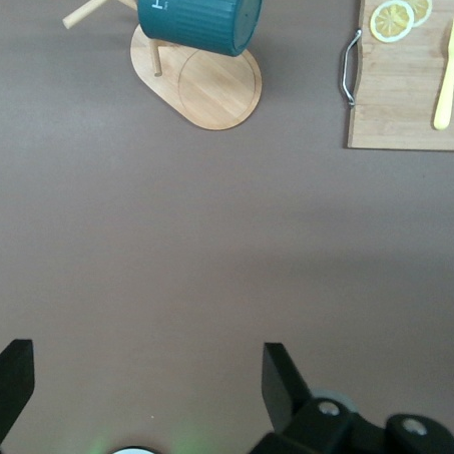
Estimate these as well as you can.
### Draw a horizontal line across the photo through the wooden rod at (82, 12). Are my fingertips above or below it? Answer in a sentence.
The fingertips appear below the wooden rod at (82, 12) in the photo.

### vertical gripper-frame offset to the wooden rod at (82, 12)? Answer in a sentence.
The up/down offset of the wooden rod at (82, 12) from the tool axis, in the end effector's frame, is 241 mm up.

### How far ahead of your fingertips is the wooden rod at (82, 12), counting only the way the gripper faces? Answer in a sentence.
The forward distance from the fingertips along the gripper's pointing direction to the wooden rod at (82, 12) is 229 mm.

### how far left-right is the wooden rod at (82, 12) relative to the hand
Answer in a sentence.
The left/right displacement of the wooden rod at (82, 12) relative to the tool tip is 77 mm to the left.

